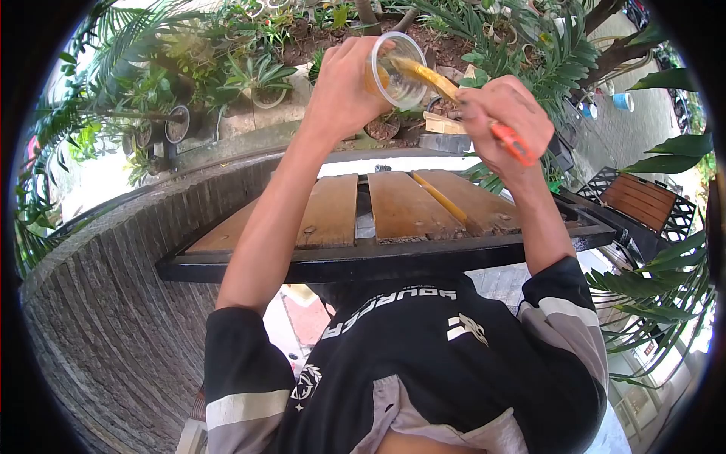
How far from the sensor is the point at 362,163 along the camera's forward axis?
964 millimetres

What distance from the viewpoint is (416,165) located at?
3.044 feet

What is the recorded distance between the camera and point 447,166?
888mm

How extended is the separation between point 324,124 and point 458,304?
9.97 inches

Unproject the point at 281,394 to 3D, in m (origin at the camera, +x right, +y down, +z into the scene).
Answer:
(-0.090, 0.168, 0.185)

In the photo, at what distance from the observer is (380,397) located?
0.535ft

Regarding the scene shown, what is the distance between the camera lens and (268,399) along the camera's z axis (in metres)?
0.171

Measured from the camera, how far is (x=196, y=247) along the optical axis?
328 mm

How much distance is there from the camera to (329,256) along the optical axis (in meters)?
0.295

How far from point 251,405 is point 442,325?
20.8 centimetres

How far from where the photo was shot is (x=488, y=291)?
1.634m

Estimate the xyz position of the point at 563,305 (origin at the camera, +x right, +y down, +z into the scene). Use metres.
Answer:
(0.221, 0.083, 0.185)

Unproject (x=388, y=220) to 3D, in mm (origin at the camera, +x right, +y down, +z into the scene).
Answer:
(32, -20, 383)

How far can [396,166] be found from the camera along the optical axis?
0.967m

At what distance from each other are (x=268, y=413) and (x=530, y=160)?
0.311 m
